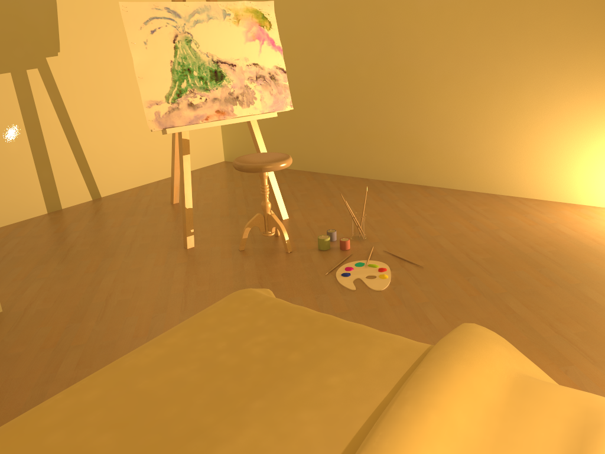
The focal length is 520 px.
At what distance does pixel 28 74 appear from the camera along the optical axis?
3.87 m

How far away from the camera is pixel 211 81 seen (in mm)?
3247

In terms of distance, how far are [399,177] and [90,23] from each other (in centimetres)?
281

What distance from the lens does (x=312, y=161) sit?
4.94m

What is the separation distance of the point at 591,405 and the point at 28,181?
4.02 metres

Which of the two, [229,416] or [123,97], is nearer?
[229,416]

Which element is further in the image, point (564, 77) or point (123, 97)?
point (123, 97)

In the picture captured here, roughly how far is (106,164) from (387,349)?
12.4 feet

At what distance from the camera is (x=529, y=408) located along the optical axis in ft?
3.68

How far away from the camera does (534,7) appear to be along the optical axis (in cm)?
347

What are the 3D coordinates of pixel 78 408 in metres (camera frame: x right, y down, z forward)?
(-0.51, 0.42, 1.20)

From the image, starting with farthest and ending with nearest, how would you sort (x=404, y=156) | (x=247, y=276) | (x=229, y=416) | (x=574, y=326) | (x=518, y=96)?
1. (x=404, y=156)
2. (x=518, y=96)
3. (x=247, y=276)
4. (x=574, y=326)
5. (x=229, y=416)

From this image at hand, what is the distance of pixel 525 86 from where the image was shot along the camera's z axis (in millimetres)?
3642

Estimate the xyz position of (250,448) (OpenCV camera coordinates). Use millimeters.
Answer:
(-104, 446, 1053)

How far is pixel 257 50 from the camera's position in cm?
344

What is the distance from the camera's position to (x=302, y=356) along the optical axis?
1352mm

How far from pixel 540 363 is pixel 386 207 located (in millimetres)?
2006

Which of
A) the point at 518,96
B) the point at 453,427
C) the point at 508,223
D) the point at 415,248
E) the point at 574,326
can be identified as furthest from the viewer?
the point at 518,96

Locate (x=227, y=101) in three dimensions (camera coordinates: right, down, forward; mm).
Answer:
(-476, -794, 3312)

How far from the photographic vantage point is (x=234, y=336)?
4.78 feet

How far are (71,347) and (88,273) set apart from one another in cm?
81

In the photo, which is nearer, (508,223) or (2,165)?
(508,223)

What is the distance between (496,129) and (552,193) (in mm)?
611
